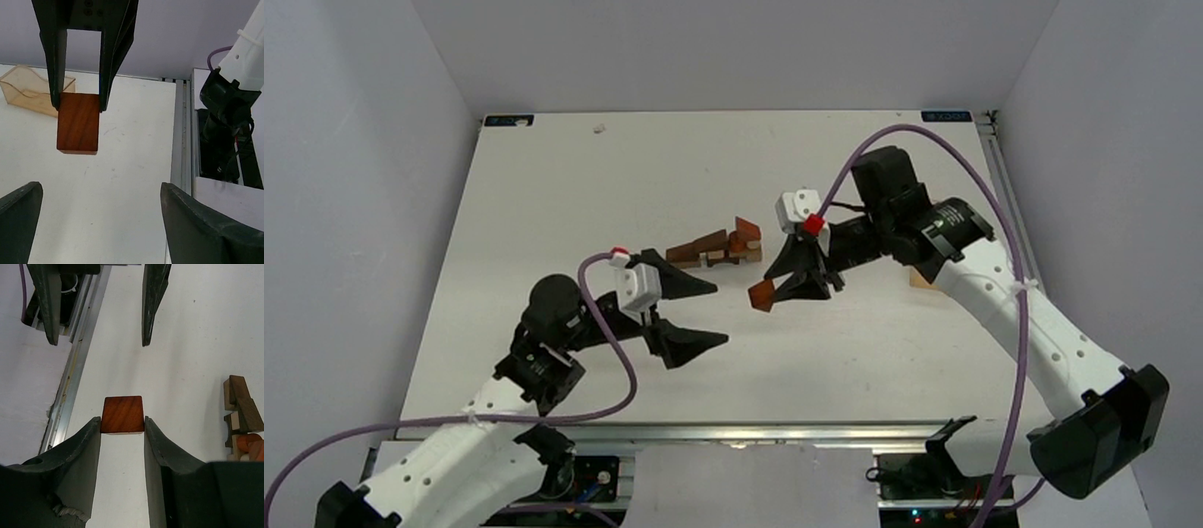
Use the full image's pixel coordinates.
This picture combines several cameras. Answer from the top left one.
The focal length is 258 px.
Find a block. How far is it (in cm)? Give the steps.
Position in the image: (79, 122)
Opposite edges: (76, 153), (79, 93)
Apparent span = √((79 − 76)² + (153 − 93)²) = 60 px
Real span ≈ 4.4 cm
Distance = focal length × real span ÷ apparent span = 258 × 4.4 ÷ 60 = 18.9 cm
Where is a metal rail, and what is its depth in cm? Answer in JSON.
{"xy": [183, 151], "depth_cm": 52.2}
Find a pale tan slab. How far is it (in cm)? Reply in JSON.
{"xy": [32, 89], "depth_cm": 65.4}
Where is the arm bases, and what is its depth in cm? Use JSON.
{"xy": [225, 124], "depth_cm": 46.6}
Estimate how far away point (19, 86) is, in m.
0.636
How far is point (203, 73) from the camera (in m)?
0.711
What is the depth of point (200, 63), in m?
0.713
